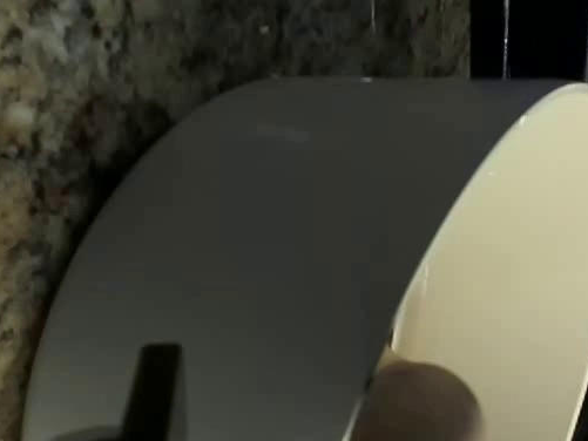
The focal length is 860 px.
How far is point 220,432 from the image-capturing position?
193 mm

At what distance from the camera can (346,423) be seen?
17.5 cm

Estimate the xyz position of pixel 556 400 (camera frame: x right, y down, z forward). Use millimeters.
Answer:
(115, 80, 378)

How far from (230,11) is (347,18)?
0.07m

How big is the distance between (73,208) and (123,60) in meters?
0.04

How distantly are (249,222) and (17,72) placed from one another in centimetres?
7.0

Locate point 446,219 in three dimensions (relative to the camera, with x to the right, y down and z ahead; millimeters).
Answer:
(33, 0, 192)

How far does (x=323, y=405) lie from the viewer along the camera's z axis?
18.0 cm

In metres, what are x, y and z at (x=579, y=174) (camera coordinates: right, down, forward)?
(0.106, -0.017, 0.327)

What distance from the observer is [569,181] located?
1.092 ft

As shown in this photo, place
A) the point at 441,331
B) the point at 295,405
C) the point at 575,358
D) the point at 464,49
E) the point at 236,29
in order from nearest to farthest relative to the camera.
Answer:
the point at 295,405 < the point at 236,29 < the point at 575,358 < the point at 441,331 < the point at 464,49

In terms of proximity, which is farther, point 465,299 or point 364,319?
point 465,299

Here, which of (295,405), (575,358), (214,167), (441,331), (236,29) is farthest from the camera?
(441,331)

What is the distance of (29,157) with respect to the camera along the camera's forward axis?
229 mm

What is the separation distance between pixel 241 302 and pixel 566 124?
0.15 m

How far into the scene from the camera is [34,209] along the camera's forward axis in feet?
0.77

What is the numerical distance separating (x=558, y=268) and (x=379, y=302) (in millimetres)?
202

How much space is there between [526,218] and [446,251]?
0.04 metres

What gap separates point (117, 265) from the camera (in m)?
0.23

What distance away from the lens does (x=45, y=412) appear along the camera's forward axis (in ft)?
0.77

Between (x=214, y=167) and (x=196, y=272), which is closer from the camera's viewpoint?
(x=196, y=272)

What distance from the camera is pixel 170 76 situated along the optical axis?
0.879ft
